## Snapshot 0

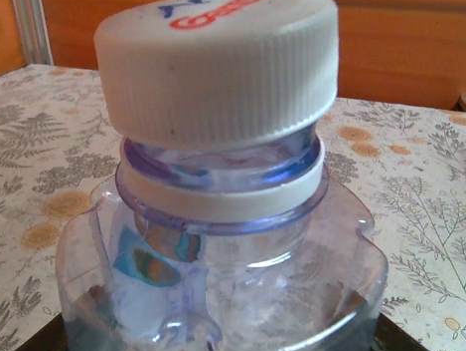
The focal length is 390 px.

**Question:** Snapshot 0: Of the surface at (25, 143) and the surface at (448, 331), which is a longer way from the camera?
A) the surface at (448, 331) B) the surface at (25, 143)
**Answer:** B) the surface at (25, 143)

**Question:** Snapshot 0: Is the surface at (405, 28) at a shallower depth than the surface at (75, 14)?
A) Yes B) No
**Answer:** A) Yes

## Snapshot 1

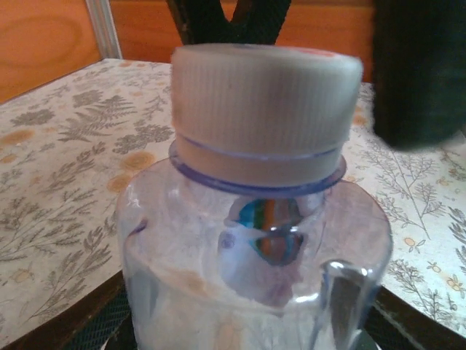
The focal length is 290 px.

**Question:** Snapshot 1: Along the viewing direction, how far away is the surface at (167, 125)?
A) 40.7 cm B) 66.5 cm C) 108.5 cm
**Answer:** A) 40.7 cm

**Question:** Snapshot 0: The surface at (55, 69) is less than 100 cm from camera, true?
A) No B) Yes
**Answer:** B) Yes

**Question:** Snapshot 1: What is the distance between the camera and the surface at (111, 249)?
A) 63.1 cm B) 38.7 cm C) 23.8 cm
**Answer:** C) 23.8 cm

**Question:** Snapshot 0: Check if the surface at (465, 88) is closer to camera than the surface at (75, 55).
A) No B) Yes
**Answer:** B) Yes

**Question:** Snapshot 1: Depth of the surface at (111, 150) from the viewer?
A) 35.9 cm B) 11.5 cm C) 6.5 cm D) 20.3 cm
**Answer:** A) 35.9 cm

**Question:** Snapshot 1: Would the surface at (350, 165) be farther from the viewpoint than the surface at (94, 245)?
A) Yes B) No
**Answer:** A) Yes

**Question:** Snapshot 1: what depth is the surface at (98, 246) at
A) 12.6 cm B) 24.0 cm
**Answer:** B) 24.0 cm

